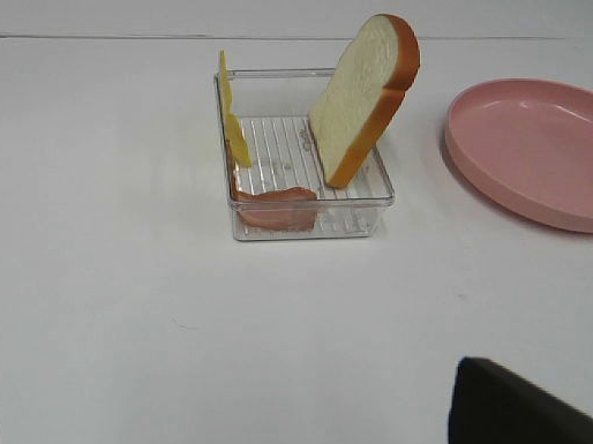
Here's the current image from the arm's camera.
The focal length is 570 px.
Is the bread slice seen at (376, 69) further left than the gripper is? True or false? -> False
Along the line the hand is pointing, how far ahead of the fingertips does the bread slice seen at (376, 69) lie in inches? No need to be exact. Digits only. -> 15
How far above or below the gripper's pointing line does the bread slice seen at (376, 69) sit in the in-hand camera in inches? No need to be exact. -> up 2
